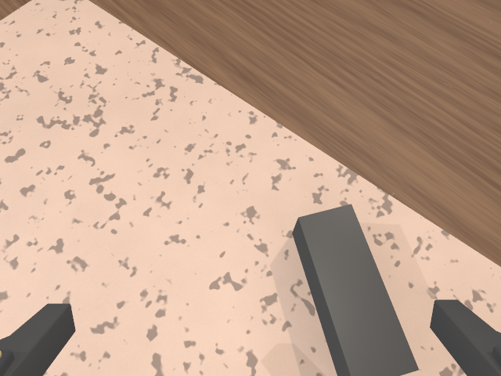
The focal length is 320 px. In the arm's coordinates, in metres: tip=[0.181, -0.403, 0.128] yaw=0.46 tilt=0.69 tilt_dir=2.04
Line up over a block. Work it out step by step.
Block: pixel (351, 296)
Spot straight below the gripper: (253, 320)
Offset right in the picture ≈ 0.041 m
Offset up in the picture ≈ 0.008 m
Picture right, in the arm's axes = (cos(yaw), sin(yaw)) = (cos(0.46), sin(0.46)) = (0.896, 0.444)
Picture up, in the arm's axes = (-sin(yaw), cos(yaw)) = (-0.444, 0.896)
Move = offset right × picture right + offset up × picture up = 0.041 × (0.896, 0.444) + 0.008 × (-0.444, 0.896) = (0.033, 0.025) m
Goal = tip + move = (0.181, -0.403) + (0.033, 0.025) = (0.214, -0.378) m
Distance to move = √(0.033² + 0.025²) = 0.041 m
Lined up to begin with (within 0.02 m)? 0.041 ≥ 0.02, so no
